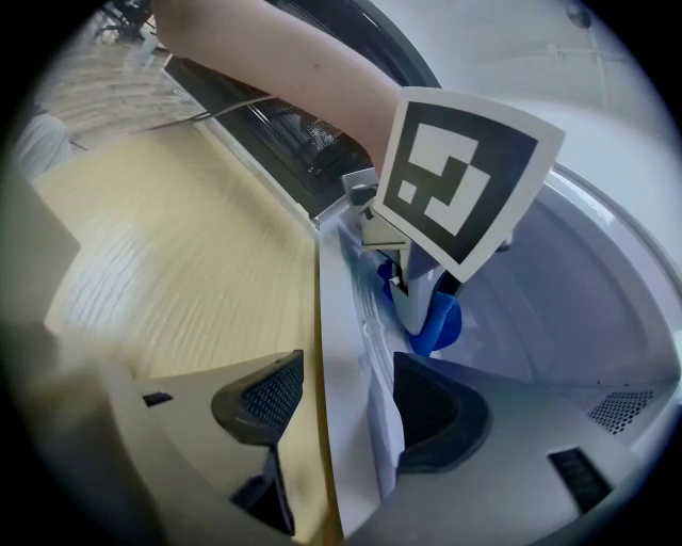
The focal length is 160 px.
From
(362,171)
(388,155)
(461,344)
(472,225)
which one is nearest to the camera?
(472,225)

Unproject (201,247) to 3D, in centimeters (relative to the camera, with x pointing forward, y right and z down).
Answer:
(8.9, -9.8, -1.7)

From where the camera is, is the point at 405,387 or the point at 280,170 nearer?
the point at 405,387

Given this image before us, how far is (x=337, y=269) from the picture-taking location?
0.160m

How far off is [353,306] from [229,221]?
0.429 feet

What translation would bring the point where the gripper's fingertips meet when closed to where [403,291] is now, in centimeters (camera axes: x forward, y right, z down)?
(2.9, 6.0, -3.7)

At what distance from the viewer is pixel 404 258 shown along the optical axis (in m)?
0.104

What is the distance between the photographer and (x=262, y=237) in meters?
0.149

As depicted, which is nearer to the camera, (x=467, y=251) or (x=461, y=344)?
(x=467, y=251)

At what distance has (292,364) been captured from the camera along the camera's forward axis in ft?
0.245

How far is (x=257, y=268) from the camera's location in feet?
0.411

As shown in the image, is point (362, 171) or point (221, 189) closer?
point (221, 189)

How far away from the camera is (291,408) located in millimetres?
70

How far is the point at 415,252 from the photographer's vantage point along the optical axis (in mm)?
99

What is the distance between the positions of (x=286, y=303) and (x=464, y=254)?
132mm

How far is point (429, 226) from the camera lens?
8.0 centimetres

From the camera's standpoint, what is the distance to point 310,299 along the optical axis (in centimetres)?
16.3

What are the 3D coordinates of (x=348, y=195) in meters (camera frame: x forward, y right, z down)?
(0.159, 0.006, -0.081)

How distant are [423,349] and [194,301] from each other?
201mm

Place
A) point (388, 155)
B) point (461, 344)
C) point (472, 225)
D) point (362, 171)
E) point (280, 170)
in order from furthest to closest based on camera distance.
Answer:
point (461, 344), point (280, 170), point (362, 171), point (388, 155), point (472, 225)

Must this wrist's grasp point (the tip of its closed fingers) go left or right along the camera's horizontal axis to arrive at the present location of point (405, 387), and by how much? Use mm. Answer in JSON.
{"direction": "right", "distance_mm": 39}

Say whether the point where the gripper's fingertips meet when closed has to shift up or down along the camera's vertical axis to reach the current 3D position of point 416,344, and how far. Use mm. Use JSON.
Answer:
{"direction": "down", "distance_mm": 26}

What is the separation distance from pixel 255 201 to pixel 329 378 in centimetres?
19.3

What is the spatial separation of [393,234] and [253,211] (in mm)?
145

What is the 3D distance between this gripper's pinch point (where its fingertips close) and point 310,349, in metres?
0.033

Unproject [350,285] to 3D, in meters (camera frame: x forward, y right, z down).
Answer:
(0.144, 0.006, 0.011)

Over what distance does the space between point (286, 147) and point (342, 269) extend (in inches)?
7.07
